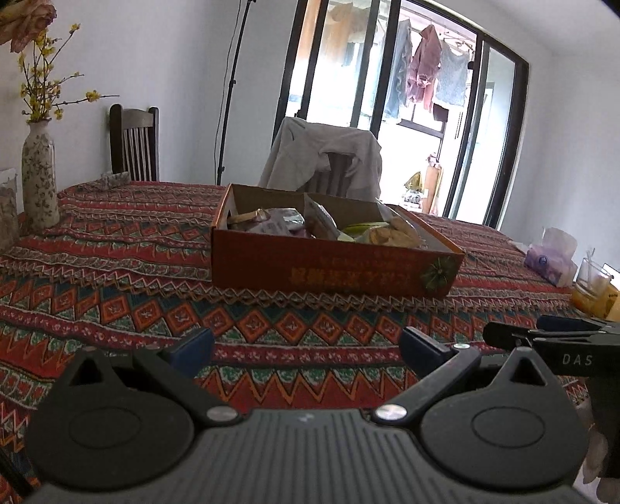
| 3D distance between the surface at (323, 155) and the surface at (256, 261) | 1.1 metres |
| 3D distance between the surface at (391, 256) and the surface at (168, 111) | 1.4 metres |
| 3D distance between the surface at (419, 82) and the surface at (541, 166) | 1.6 metres |
